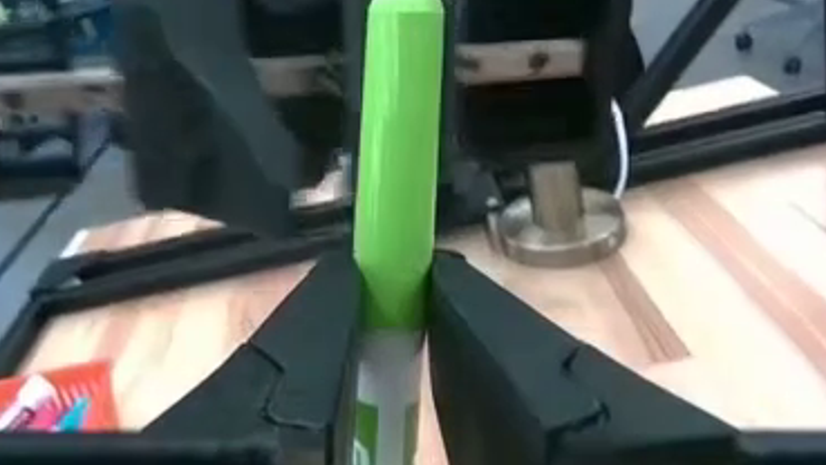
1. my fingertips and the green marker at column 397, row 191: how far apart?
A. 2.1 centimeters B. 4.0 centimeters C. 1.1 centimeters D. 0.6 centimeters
A. 2.1 centimeters
